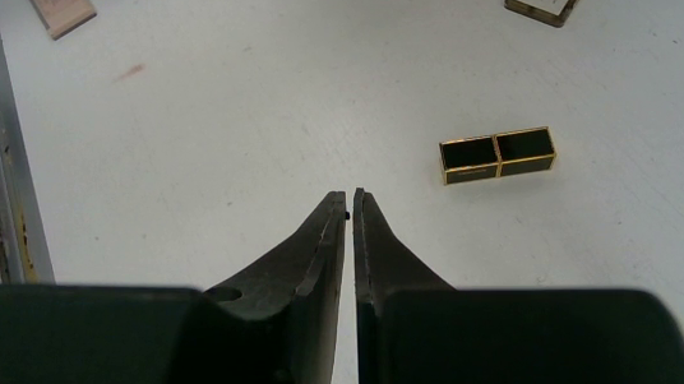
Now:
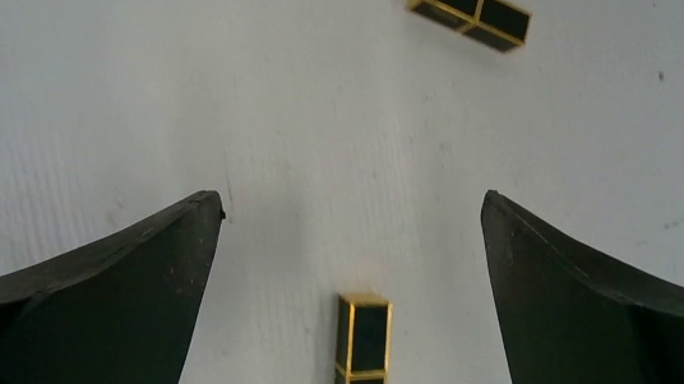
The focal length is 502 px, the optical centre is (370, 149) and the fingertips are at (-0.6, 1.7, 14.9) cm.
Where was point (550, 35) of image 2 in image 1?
[586, 127]
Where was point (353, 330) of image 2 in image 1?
out of view
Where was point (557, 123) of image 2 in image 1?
[644, 198]
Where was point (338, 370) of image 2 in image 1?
out of view
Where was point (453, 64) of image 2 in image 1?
[509, 203]
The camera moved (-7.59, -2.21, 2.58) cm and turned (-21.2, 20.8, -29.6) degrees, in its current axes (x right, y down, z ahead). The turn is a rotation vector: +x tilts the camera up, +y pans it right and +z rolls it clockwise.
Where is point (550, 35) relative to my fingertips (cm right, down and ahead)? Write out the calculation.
Match in image 1: (586, 127)
Lens distortion: small
Corrected for the turn = (586, 127) rotated by (21.2, -20.8, 29.6) degrees = (433, 11)
Shift in x = 433 - 550 = -117 px
Pixels from centre = 433 - 370 = 63 px
Depth = (focal length * move right - pixels from centre * move ahead) / shift = (502 * (-7.59) - 63 * 2.58) / (-117) = (-3810.18 - 162.54) / (-117) = -3972.72 / (-117) = 34.0 cm
Right of the camera ~ 12.3 cm
Down from the camera ~ -7.8 cm
Offset = (right, down, depth) - fingertips = (12.3, -7.8, 34.0) - (-0.6, 1.7, 14.9) = (12.9, -9.5, 19.1) cm
Is that point where the fingertips would close? no
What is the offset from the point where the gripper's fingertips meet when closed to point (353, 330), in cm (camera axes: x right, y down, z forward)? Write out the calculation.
Match in image 1: out of view, so can't triangulate
Depth by eye ~ 25.3 cm
Right of the camera = (x - centre x) * depth / focal length = (353 - 370) * 25.3 / 502 = -0.9 cm
Down from the camera = (y - centre y) * depth / focal length = (330 - 149) * 25.3 / 502 = 9.1 cm
Offset = (right, down, depth) - fingertips = (-0.9, 9.1, 25.3) - (-0.6, 1.7, 14.9) = (-0.3, 7.4, 10.4) cm
Is that point where the fingertips would close? no
